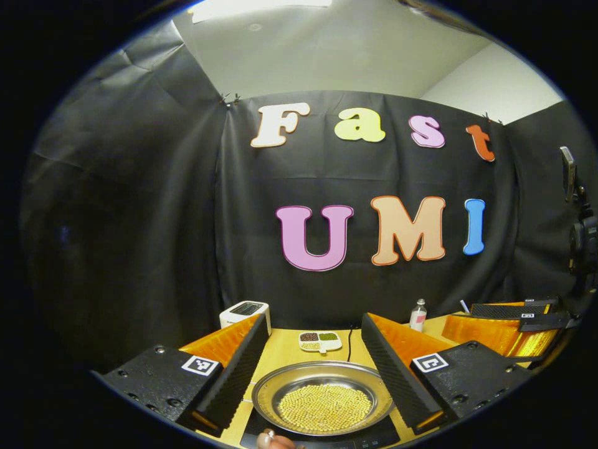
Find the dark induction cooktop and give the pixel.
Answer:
[375, 435]

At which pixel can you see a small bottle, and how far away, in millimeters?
(418, 315), 565 millimeters

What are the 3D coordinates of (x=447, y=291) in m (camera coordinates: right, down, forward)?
(0.685, 0.355, 0.690)

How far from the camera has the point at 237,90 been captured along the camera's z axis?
56.03 inches

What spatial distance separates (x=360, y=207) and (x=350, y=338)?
608 millimetres

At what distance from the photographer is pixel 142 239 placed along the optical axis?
49.2 cm

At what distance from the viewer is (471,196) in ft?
2.27

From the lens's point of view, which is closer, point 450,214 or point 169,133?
point 169,133

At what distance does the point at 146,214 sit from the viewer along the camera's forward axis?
515 mm

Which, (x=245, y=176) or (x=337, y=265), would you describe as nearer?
(x=337, y=265)

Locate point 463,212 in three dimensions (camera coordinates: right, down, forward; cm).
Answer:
(76.7, -6.6, 70.0)

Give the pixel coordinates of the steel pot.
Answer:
(322, 401)

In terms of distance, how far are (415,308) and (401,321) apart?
7.35 inches

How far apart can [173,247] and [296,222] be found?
516 millimetres

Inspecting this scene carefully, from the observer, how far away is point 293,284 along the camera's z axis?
832 millimetres

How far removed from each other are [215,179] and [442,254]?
3.807 feet

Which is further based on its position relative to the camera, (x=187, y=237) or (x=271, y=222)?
(x=271, y=222)

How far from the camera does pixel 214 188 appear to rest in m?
0.94

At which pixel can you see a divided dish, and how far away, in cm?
(320, 340), 61.3 cm

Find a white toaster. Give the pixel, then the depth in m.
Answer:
(244, 312), 0.585 m

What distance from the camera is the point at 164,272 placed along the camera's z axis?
1.859 feet

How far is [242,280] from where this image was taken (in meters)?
0.89
